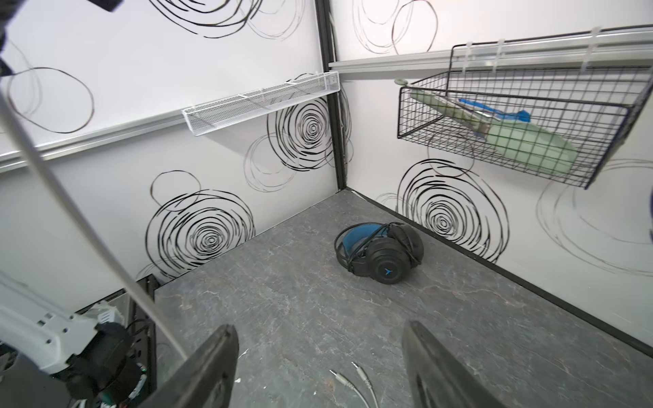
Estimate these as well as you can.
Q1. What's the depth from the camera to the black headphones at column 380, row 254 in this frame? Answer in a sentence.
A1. In camera coordinates, the black headphones at column 380, row 254 have a depth of 50.3 centimeters.

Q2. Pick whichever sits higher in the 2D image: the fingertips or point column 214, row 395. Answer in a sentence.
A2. In the 2D image, the fingertips appear higher than point column 214, row 395.

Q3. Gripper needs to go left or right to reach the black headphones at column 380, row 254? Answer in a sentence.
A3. With respect to the fingers, the black headphones at column 380, row 254 are located on the right.

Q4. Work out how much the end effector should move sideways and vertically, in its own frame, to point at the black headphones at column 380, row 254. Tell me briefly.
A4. You'd move 13.9 centimeters right and 23.5 centimeters down.

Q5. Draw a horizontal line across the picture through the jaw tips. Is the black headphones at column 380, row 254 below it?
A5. No.

